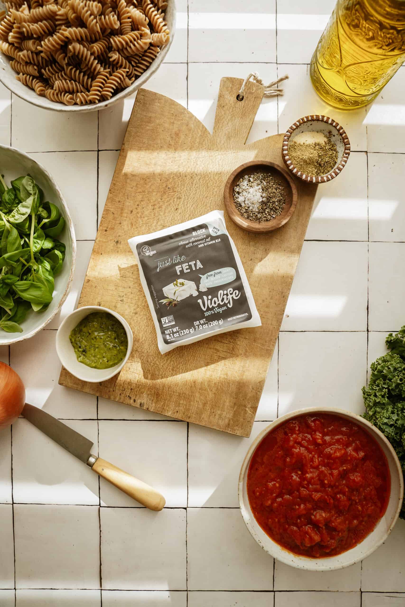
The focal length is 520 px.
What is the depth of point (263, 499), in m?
0.532
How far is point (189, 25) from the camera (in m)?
0.601
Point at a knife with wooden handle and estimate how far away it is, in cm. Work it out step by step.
Position in the image: (93, 461)
Edge pixels: (24, 407), (161, 508)
Size in pixels = sqrt((161 - 24)**2 + (508 - 407)**2) = 170 px
True size ~ 19.3 cm
Distance = focal length * true size / size in pixels = 520 * 19.3 / 170 = 59.0 cm
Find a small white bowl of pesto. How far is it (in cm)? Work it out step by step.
Position in the image: (94, 343)
Edge pixels: (64, 366), (124, 319)
Size in pixels = sqrt((124 - 64)**2 + (366 - 319)**2) = 76 px
True size ~ 8.4 cm
Distance = focal length * true size / size in pixels = 520 * 8.4 / 76 = 57.5 cm
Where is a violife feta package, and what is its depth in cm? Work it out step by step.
Position in the image: (193, 281)
Edge pixels: (174, 226), (213, 334)
Size in pixels = sqrt((213 - 174)**2 + (334 - 226)**2) = 115 px
True size ~ 12.9 cm
Distance = focal length * true size / size in pixels = 520 * 12.9 / 115 = 58.3 cm
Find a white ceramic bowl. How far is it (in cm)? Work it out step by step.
Position in the image: (70, 351)
Edge pixels: (76, 309), (98, 381)
Size in pixels = sqrt((98 - 76)**2 + (381 - 309)**2) = 75 px
True size ~ 8.1 cm
Distance = focal length * true size / size in pixels = 520 * 8.1 / 75 = 56.2 cm
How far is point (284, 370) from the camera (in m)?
0.606
